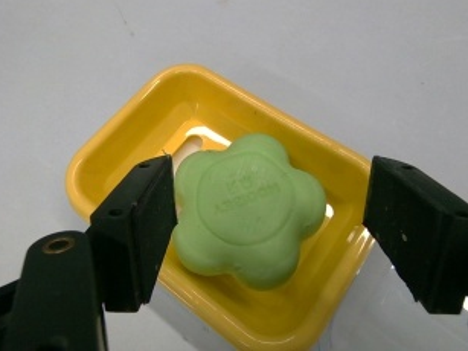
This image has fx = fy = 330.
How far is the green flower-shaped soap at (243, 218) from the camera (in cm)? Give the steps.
Real size ≈ 5.8 cm
Edge pixels: (229, 272), (265, 136)
Size in the image = √((265 − 229)² + (272 − 136)²) = 141 px
Depth = focal length × real size / size in the image = 330 × 5.8 / 141 = 13.6 cm
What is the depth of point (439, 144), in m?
0.186
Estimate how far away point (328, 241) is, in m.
0.151
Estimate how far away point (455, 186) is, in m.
0.174
